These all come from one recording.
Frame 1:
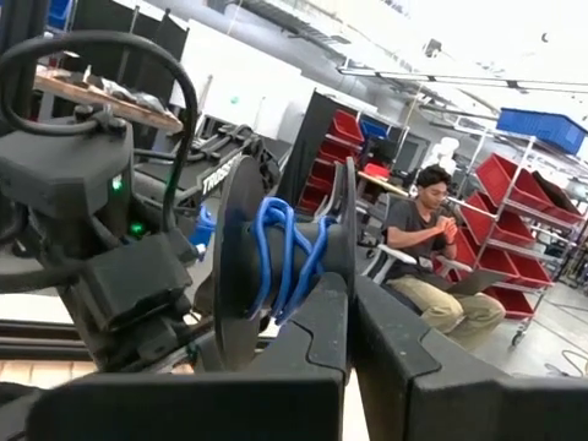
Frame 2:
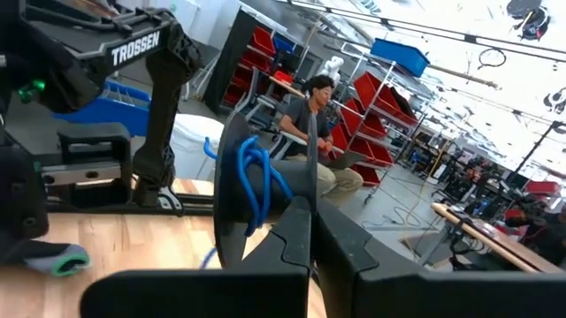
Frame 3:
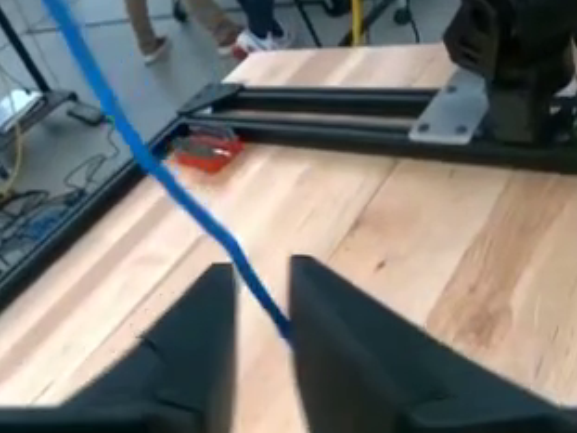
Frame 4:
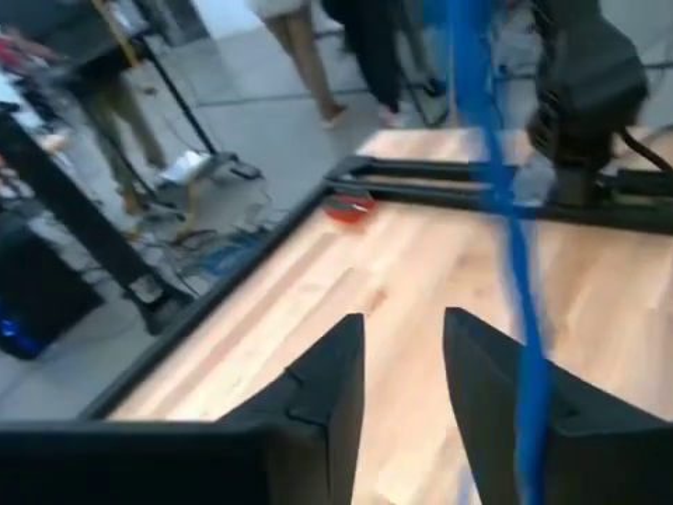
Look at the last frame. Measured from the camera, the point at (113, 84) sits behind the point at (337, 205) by seven feet.
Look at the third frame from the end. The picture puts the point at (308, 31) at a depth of eighteen feet.
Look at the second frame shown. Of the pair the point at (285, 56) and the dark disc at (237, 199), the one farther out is the point at (285, 56).
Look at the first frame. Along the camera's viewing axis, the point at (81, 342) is two feet out.
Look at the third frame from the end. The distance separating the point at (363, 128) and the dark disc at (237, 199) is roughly eleven feet.
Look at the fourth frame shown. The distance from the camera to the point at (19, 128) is five feet.
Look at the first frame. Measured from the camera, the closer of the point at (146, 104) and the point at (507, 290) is the point at (146, 104).
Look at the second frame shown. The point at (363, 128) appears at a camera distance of eleven feet.
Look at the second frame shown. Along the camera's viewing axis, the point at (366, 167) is twelve feet out.
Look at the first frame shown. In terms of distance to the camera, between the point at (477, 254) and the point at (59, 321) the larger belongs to the point at (477, 254).
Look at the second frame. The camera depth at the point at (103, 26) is one foot.
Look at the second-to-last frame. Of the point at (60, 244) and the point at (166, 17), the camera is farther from the point at (166, 17).
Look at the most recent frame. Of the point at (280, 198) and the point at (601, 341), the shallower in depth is the point at (601, 341).
